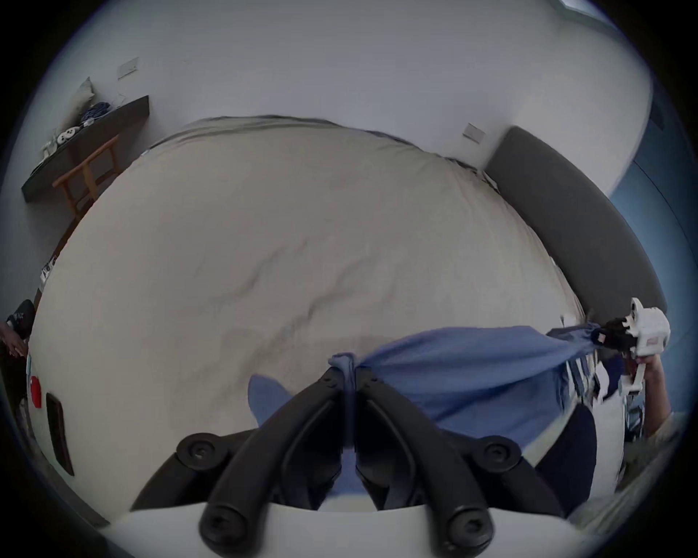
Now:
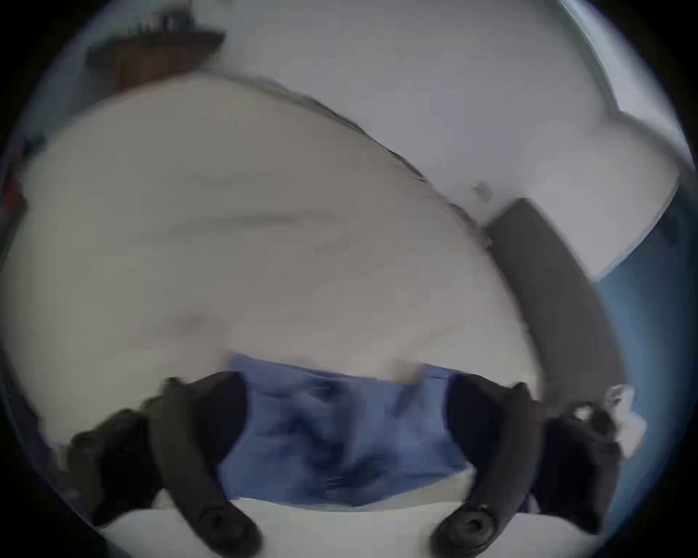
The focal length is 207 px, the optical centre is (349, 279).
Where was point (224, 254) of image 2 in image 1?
[293, 378]
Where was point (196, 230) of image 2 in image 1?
[251, 368]
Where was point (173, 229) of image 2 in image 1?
[228, 379]
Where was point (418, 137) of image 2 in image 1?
[390, 106]
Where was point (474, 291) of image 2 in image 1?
[509, 253]
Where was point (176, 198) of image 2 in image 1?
[206, 340]
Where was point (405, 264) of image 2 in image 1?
[445, 272]
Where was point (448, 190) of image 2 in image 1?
[439, 146]
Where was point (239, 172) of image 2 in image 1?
[246, 267]
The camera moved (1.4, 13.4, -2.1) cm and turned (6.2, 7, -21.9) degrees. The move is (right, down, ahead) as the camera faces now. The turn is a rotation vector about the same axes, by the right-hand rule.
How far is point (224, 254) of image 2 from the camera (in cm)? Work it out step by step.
Same point in image 1: (293, 378)
Lens distortion: too large to triangulate
Depth by eye ≈ 22.2 cm
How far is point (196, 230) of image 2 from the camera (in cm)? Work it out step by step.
Same point in image 1: (251, 368)
Lens distortion: too large to triangulate
Depth by eye ≈ 21.0 cm
